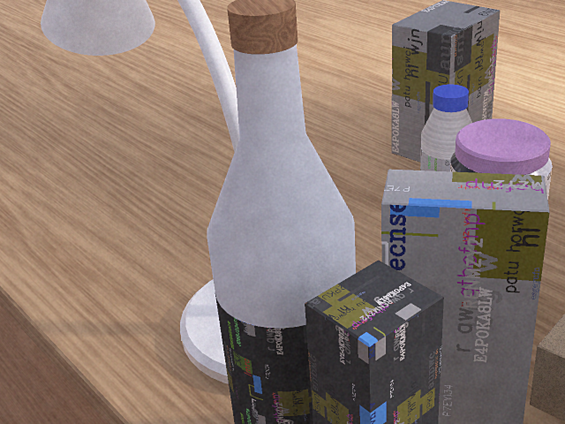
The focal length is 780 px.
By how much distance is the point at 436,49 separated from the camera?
758 millimetres

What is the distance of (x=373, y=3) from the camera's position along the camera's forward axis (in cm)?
133.0

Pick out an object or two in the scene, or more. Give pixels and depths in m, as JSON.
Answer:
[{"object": "bottle", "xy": [273, 224], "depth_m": 0.367}, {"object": "box", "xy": [477, 278], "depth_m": 0.429}]

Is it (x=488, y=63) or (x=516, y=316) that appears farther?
(x=488, y=63)

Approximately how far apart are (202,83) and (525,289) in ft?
2.369

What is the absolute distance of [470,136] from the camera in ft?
1.815

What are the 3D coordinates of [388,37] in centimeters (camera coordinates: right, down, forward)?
(16.2, -26.5, 117.9)

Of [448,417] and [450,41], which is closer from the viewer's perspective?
[448,417]

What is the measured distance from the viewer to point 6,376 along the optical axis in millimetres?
1508

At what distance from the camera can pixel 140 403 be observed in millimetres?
562

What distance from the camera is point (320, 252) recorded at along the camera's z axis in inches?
14.70

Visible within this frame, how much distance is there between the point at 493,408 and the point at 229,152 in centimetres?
49.1

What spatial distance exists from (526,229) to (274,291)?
0.457 feet

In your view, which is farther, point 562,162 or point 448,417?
point 562,162

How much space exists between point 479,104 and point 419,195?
0.445 metres

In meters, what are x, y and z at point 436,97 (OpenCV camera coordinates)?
(0.131, -0.098, 0.660)

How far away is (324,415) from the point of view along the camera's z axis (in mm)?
357

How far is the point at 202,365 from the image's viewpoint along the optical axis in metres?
0.573
